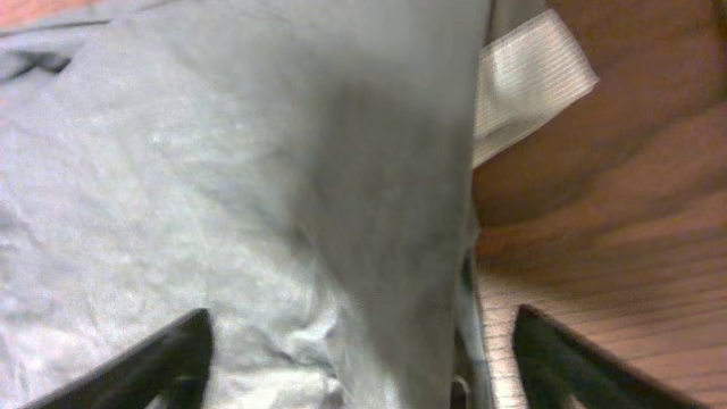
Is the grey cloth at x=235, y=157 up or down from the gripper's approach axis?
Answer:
up
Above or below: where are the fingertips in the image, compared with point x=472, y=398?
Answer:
above
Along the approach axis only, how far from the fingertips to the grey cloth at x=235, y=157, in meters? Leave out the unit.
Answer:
0.074
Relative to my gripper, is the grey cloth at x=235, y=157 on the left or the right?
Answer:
left
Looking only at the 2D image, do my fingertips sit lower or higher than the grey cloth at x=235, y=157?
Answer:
lower
